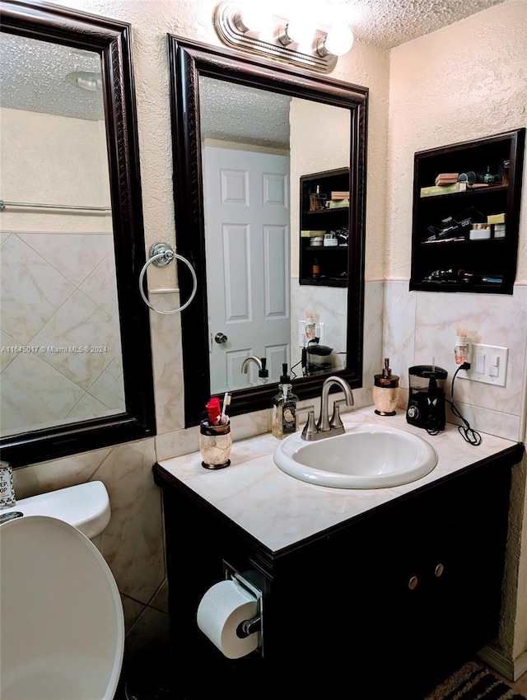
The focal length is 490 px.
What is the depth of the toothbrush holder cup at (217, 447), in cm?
137.2
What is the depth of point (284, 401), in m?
1.604
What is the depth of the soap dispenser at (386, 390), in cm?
182.8
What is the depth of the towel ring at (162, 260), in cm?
134.3
